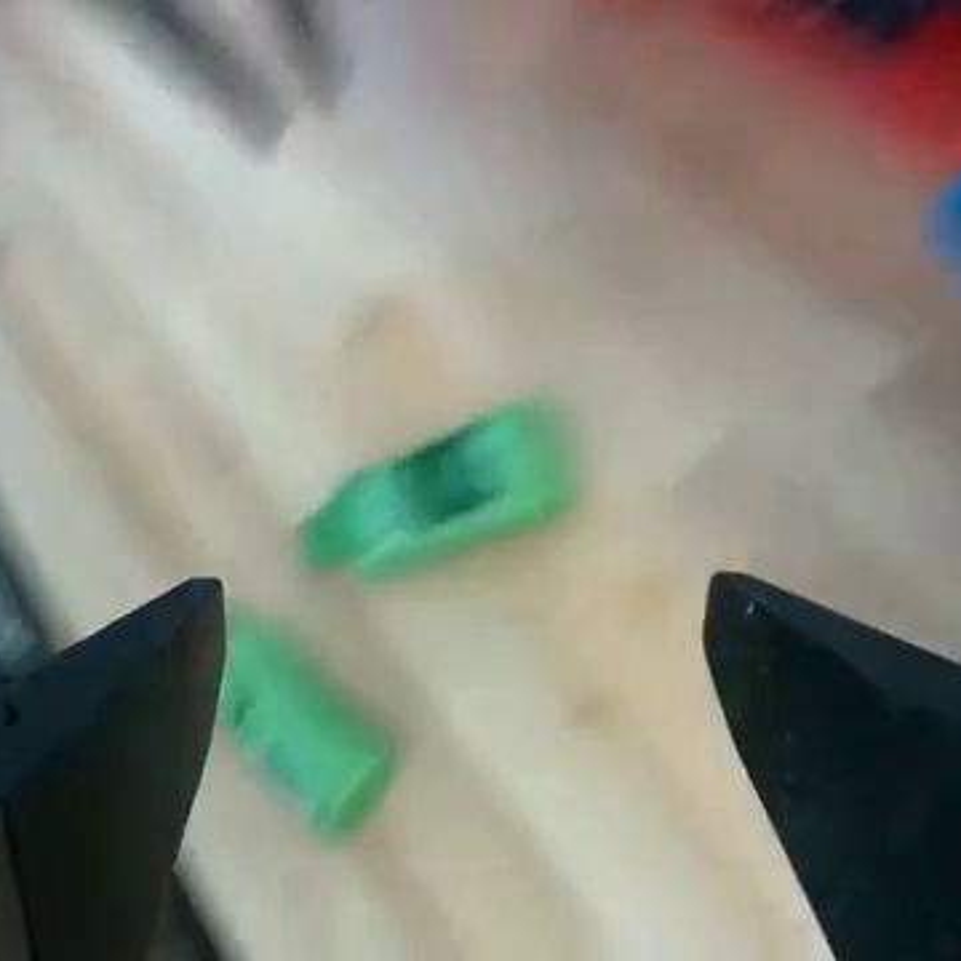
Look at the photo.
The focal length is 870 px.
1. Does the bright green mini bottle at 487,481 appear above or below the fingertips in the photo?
above
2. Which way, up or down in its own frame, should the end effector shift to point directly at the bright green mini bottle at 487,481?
down
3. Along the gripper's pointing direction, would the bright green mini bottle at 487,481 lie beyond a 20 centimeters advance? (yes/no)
no
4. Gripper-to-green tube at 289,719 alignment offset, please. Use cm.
4.9 centimeters left / 13.0 centimeters down
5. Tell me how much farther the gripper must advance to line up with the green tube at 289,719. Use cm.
around 15.8 centimeters
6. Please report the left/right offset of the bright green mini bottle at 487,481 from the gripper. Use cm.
1.6 centimeters right
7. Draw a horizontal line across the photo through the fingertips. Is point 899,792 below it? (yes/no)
yes
